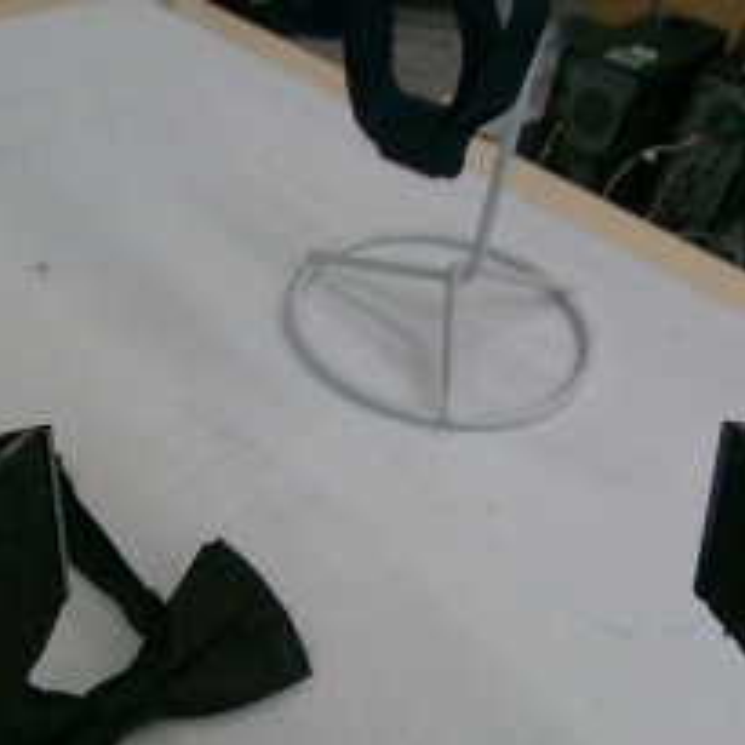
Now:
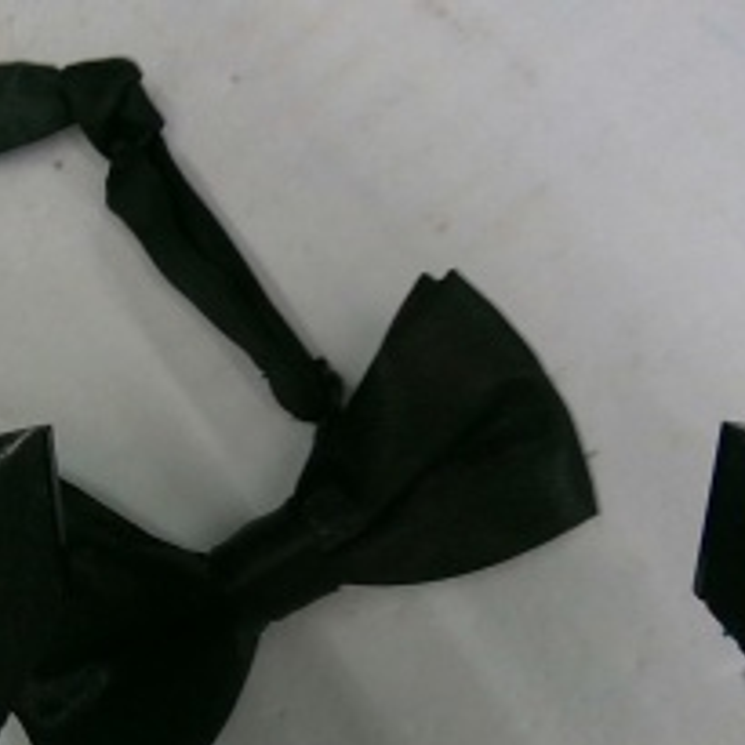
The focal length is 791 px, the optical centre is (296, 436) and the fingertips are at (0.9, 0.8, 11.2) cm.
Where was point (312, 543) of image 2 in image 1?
[145, 681]
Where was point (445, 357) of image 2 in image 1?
[217, 582]
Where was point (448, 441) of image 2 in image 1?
[220, 626]
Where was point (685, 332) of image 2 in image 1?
[359, 584]
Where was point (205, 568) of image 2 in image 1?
[82, 699]
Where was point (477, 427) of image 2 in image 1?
[238, 621]
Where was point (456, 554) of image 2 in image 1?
[228, 692]
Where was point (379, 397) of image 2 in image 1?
[182, 603]
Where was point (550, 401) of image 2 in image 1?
[279, 611]
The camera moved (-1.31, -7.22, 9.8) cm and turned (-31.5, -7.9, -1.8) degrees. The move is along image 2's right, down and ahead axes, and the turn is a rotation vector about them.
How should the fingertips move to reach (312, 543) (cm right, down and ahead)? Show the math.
Same point in image 1: (145, 681)
Lens distortion: small
With the camera's turn undone = (145, 681) rotated by (31.5, 7.9, 1.8) degrees = (259, 230)
Disparity in y = 230 - 543 = -313 px
Pixels from centre = 230 - 436 = -206 px
Depth = (focal length × move down - pixels from centre × move ahead) / disparity = (791 × (-7.22) - (-206) × 9.8) / (-313) = (-5711.02 - (-2018.8)) / (-313) = -3692.22 / (-313) = 11.8 cm
Right of the camera = (x - centre x) × depth / focal length = (312 - 296) × 11.8 / 791 = 0.2 cm
Down from the camera = (y - centre y) × depth / focal length = (543 - 436) × 11.8 / 791 = 1.6 cm
From the fingertips = (right, down, depth) - fingertips = (0.2, 1.6, 11.8) - (0.9, 0.8, 11.2) = (-0.7, 0.8, 0.6) cm
Between the fingers? yes
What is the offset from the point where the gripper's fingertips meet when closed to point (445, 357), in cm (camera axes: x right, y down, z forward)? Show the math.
Same point in image 1: (217, 582)
Lens distortion: small
With the camera's turn undone = (217, 582) rotated by (31.5, 7.9, 1.8) degrees = (330, 130)
Disparity in y = 130 - 357 = -227 px
Pixels from centre = 130 - 436 = -306 px
Depth = (focal length × move down - pixels from centre × move ahead) / disparity = (791 × (-7.22) - (-306) × 9.8) / (-227) = (-5711.02 - (-2998.8)) / (-227) = -2712.22 / (-227) = 11.9 cm
Right of the camera = (x - centre x) × depth / focal length = (445 - 296) × 11.9 / 791 = 2.2 cm
Down from the camera = (y - centre y) × depth / focal length = (357 - 436) × 11.9 / 791 = -1.2 cm
From the fingertips = (right, down, depth) - fingertips = (2.2, -1.2, 11.9) - (0.9, 0.8, 11.2) = (1.3, -2.0, 0.7) cm
Between the fingers? maybe
